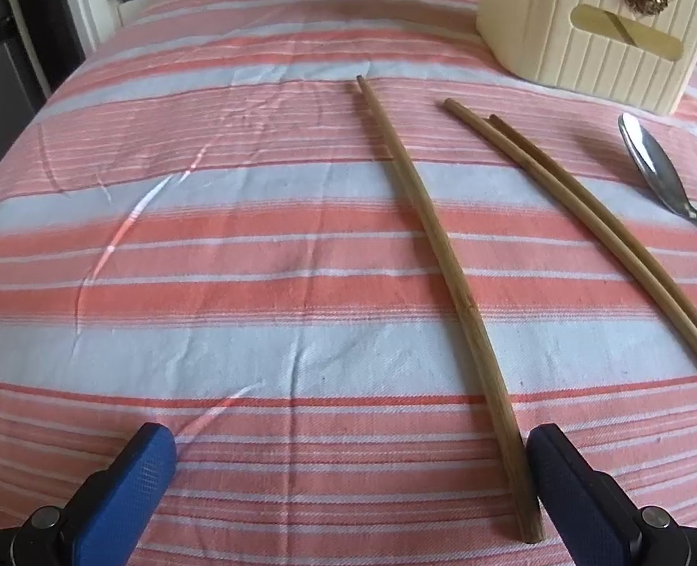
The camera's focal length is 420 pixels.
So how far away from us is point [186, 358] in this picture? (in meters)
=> around 0.121 m
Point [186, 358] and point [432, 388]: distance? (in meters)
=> around 0.075 m
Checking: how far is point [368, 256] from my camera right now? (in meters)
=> around 0.145 m
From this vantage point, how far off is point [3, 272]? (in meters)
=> around 0.144 m
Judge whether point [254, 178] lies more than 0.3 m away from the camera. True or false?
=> false
